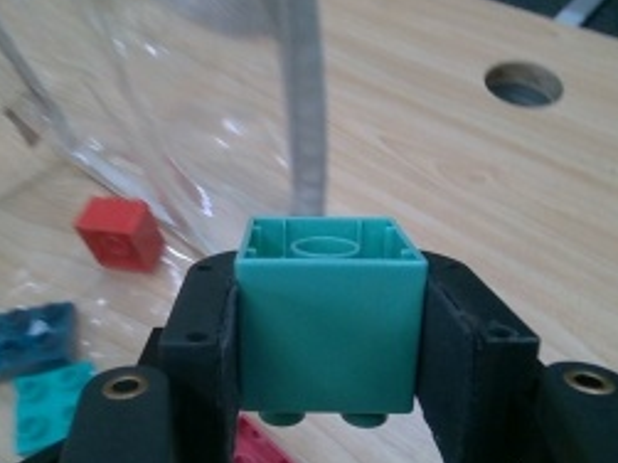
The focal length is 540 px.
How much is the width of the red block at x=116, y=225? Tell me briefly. The real-world width of the red block at x=116, y=225 is close to 1.6in.
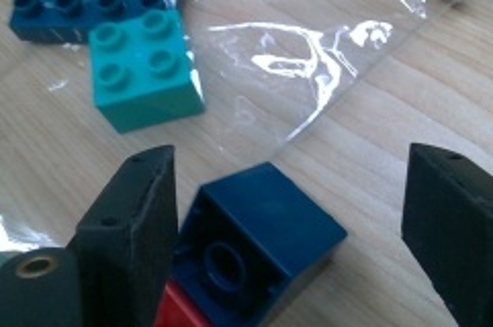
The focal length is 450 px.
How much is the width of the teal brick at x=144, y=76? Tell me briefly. The real-world width of the teal brick at x=144, y=76 is close to 1.2in.
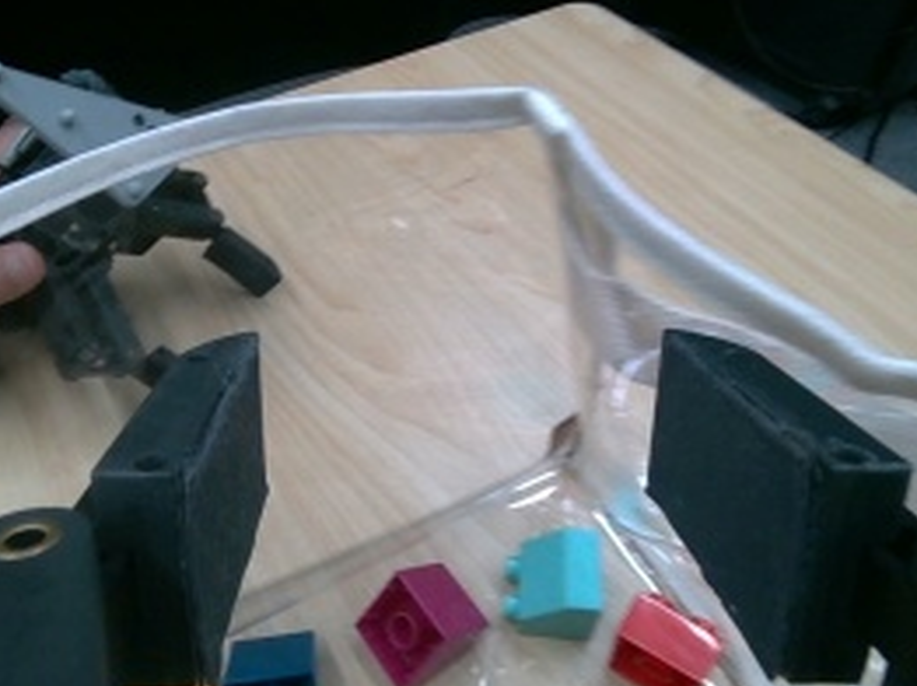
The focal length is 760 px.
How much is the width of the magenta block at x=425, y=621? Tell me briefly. The real-world width of the magenta block at x=425, y=621 is close to 1.6in.
